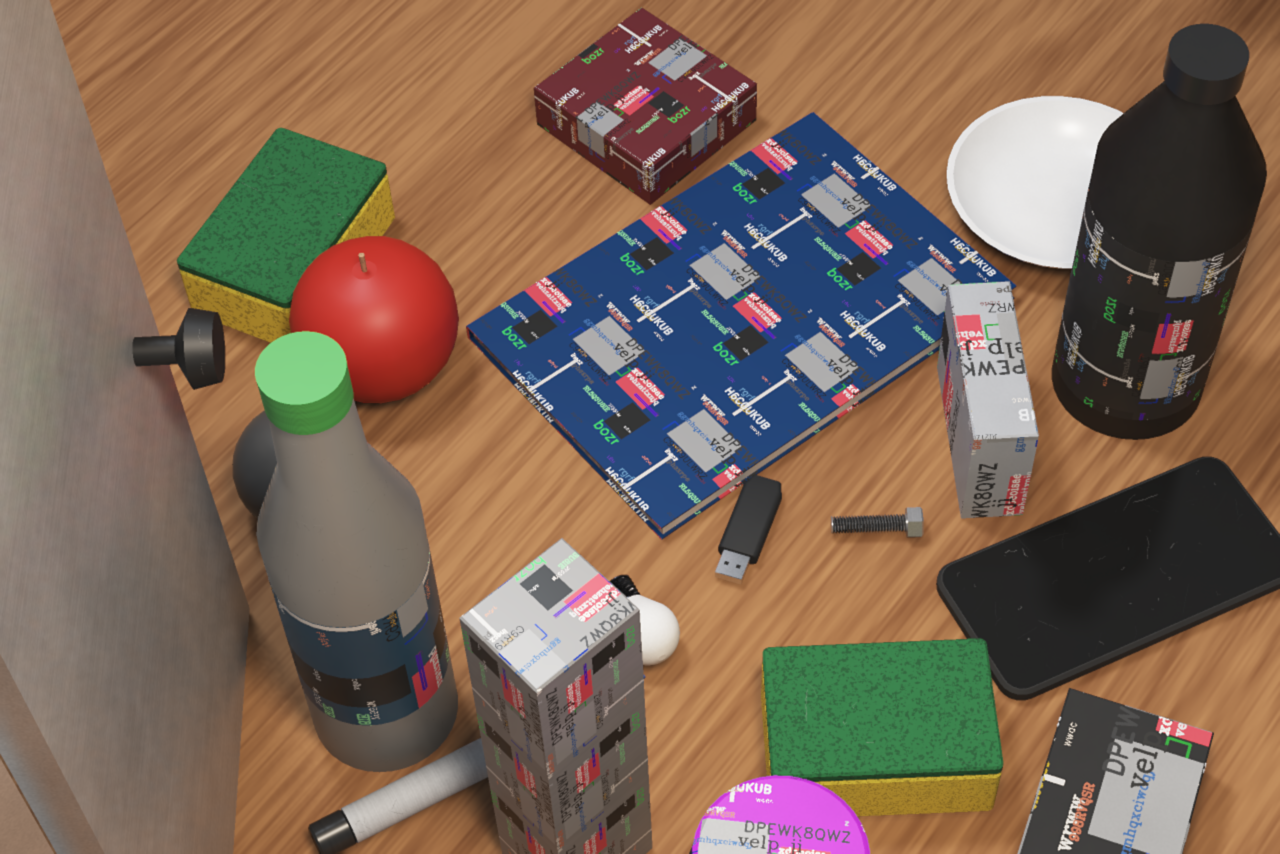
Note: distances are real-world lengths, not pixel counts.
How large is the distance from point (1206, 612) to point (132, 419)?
45.0 cm

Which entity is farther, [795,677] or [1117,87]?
[1117,87]

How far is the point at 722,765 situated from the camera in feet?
2.94

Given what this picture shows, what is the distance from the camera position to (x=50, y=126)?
0.65 m

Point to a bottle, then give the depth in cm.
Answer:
(350,568), 78.1 cm

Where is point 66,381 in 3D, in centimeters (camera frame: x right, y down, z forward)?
(-16.9, -1.3, 65.5)

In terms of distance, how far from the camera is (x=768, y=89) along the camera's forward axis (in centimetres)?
111.4

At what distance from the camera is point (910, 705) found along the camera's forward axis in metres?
0.87

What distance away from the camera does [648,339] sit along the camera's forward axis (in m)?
1.01

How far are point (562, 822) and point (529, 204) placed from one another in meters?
0.38

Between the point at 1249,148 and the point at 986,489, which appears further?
the point at 986,489

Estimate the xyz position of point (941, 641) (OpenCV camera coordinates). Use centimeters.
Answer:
(11.9, 8.5, 88.3)

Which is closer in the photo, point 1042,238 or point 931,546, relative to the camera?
point 931,546

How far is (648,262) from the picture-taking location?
1038mm

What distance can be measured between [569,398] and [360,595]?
0.742 ft

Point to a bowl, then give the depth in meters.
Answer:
(1029,175), 1.070 meters

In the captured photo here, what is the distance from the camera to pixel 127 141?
1105 millimetres

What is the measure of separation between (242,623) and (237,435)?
0.11 meters

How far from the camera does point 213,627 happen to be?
33.88 inches
